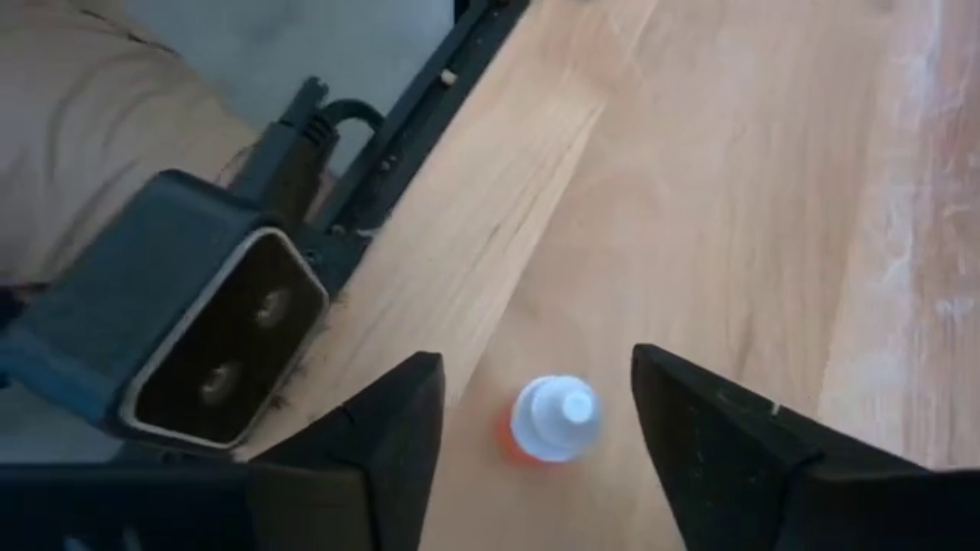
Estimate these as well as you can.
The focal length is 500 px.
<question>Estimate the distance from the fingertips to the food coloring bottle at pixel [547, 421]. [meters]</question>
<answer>0.019 meters</answer>
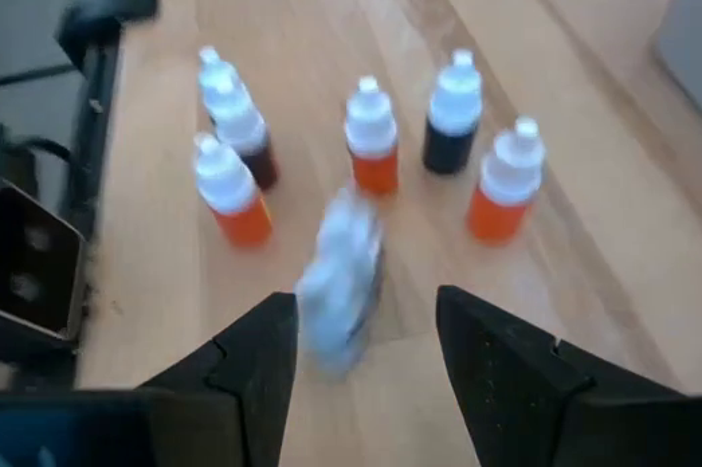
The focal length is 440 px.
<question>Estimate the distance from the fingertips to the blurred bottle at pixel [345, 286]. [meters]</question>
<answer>0.017 meters</answer>
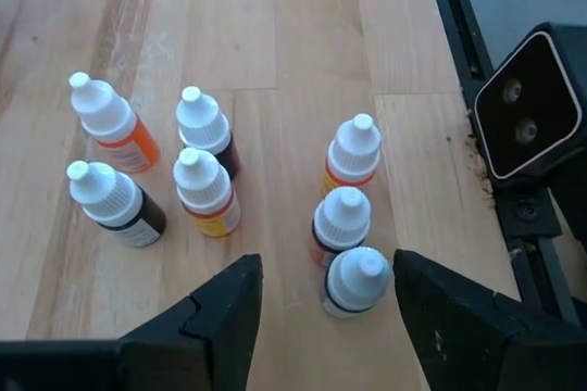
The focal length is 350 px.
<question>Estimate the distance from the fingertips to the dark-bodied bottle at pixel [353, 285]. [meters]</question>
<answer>0.013 meters</answer>
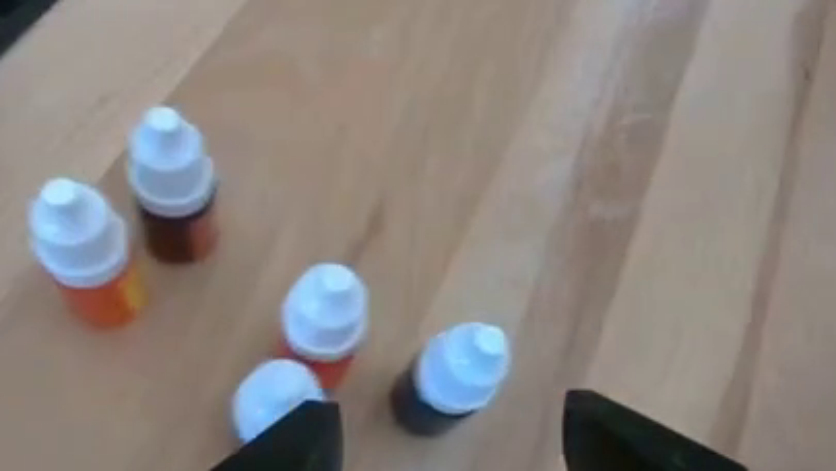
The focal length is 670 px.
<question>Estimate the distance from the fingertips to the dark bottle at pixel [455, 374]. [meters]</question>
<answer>0.025 meters</answer>
